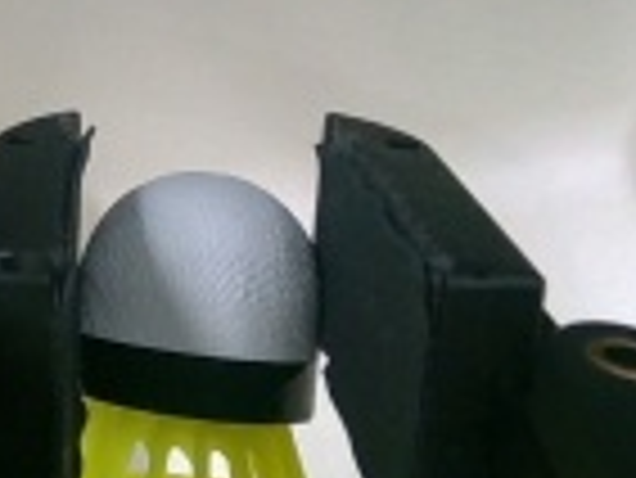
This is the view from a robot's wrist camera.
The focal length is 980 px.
Pixel (x=241, y=60) and the grey-white cork located at (x=196, y=277) are 14.7 cm apart.
Pixel (x=272, y=20) and pixel (x=511, y=173) are 10.5 cm apart.
Pixel (x=399, y=475) and pixel (x=42, y=268) are 3.4 cm apart.
